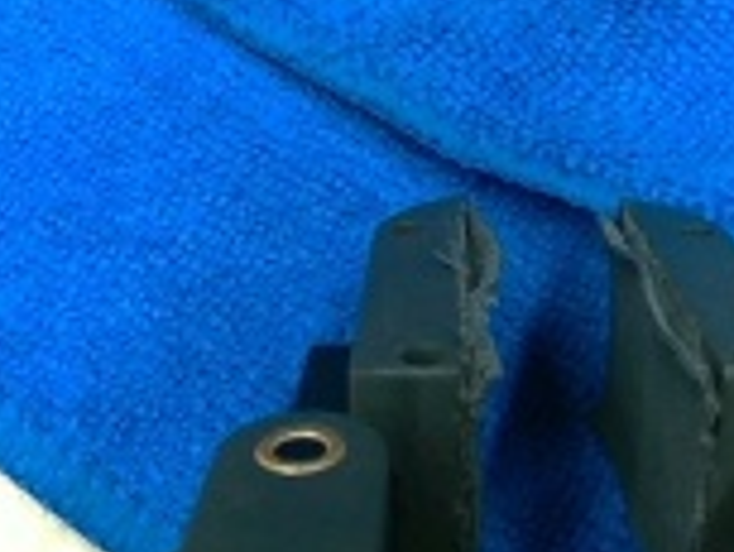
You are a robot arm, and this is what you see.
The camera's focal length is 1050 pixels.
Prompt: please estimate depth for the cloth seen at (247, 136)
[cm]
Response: It's 11.3 centimeters away.

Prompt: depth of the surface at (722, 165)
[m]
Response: The depth is 0.106 meters.

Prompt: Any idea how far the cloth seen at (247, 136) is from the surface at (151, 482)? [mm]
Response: Estimated: 38 millimeters.

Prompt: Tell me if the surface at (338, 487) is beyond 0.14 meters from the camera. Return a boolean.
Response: False

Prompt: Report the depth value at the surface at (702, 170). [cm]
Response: It's about 10.6 centimeters away.

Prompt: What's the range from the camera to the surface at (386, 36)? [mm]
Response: I'd say 117 millimeters.

